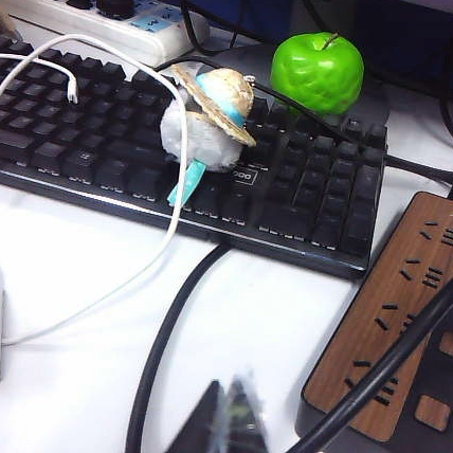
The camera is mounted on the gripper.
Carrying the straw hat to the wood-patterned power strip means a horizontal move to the right in the frame.
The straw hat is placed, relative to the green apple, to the left in this shot.
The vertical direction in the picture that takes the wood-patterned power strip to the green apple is up.
